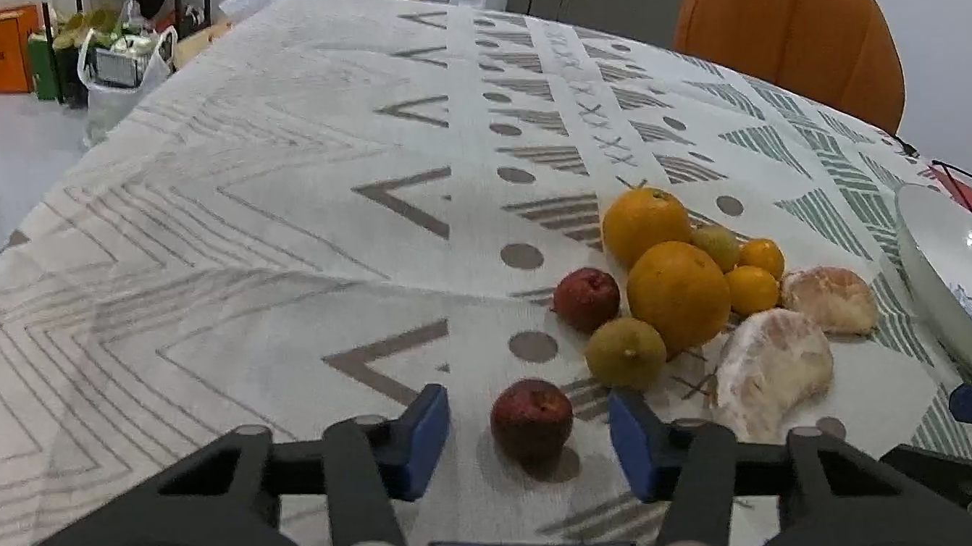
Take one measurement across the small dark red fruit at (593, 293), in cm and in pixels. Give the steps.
Actual span ≈ 2.5 cm
Edge pixels: (559, 317), (615, 280)
Span in pixels = √((615 - 559)² + (317 - 280)²) = 67 px
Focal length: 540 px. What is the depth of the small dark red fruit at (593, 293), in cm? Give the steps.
Distance = focal length × actual span / span in pixels = 540 × 2.5 / 67 = 20.1 cm
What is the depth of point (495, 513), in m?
0.149
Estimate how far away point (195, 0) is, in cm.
136.5
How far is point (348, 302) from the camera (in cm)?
19.0
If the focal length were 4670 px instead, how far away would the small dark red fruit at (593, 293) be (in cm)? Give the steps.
Distance = focal length × actual span / span in pixels = 4670 × 2.5 / 67 = 174.3 cm
